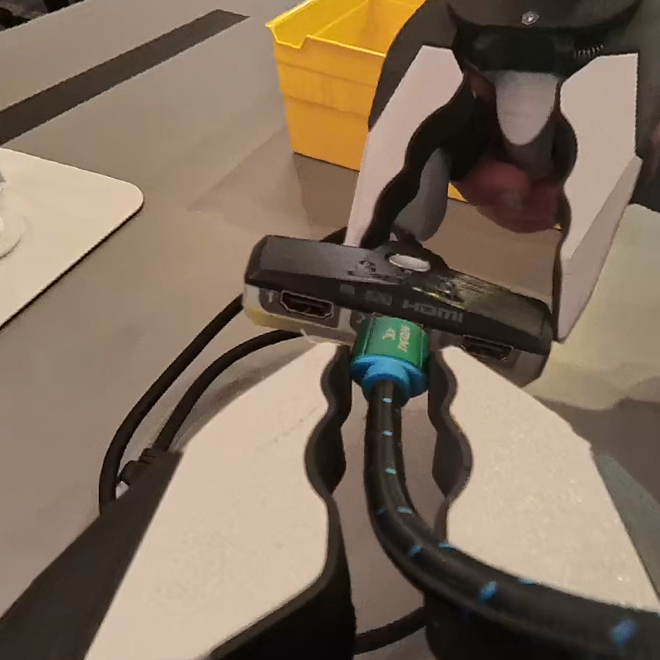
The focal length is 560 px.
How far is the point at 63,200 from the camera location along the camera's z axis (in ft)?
1.545

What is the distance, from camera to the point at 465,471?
0.085 meters

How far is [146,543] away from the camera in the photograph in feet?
0.253

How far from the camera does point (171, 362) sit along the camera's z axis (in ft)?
1.159

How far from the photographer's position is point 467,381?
0.108 metres

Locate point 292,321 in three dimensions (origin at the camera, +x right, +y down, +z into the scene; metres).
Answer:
(-0.010, -0.001, 0.167)

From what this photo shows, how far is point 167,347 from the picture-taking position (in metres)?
0.363

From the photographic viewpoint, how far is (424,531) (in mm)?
75

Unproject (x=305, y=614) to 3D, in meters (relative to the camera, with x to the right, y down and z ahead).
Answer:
(-0.003, 0.035, 0.065)

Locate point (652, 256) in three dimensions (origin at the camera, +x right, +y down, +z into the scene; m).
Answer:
(0.265, -0.058, 0.441)

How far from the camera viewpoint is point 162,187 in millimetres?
495

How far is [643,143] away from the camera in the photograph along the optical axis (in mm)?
182
